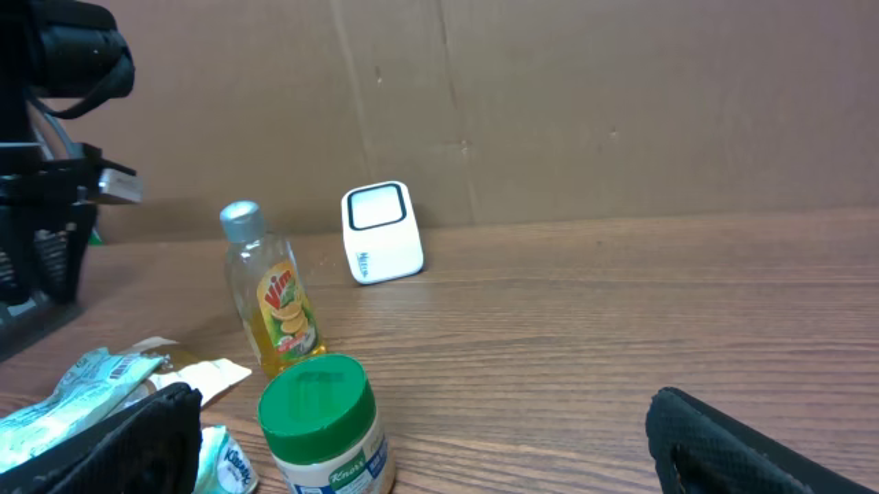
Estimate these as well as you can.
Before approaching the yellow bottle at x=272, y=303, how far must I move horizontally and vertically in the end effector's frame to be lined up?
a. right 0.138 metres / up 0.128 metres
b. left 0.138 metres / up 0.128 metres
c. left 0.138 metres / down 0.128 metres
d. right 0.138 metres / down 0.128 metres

c

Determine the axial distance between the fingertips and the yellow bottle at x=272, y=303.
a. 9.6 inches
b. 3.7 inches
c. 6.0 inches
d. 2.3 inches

a

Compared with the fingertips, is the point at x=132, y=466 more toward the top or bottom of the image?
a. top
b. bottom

b

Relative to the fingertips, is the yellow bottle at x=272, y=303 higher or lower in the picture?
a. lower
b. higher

b

